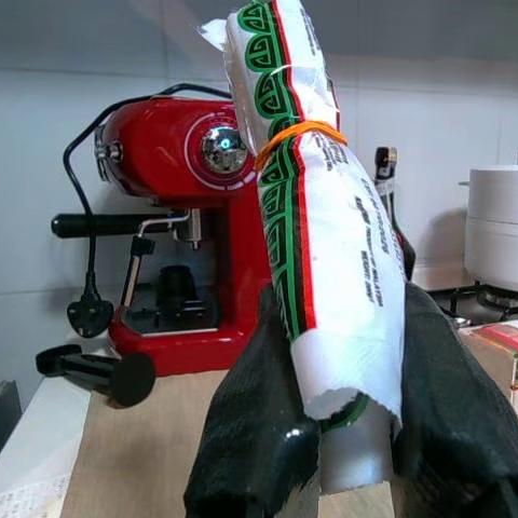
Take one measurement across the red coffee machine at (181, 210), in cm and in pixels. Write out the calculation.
True span ≈ 26.5 cm
Endpoints: (173, 97), (194, 372)
Span in pixels = √((194 − 173)² + (372 − 97)²) = 276 px
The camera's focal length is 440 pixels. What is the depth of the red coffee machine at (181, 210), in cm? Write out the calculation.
Depth = focal length × true span ÷ span in pixels = 440 × 26.5 ÷ 276 = 42.2 cm
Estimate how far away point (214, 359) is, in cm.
44.6
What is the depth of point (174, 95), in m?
0.56
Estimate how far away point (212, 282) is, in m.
0.59
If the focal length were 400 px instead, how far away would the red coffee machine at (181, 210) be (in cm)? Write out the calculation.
Depth = focal length × true span ÷ span in pixels = 400 × 26.5 ÷ 276 = 38.4 cm
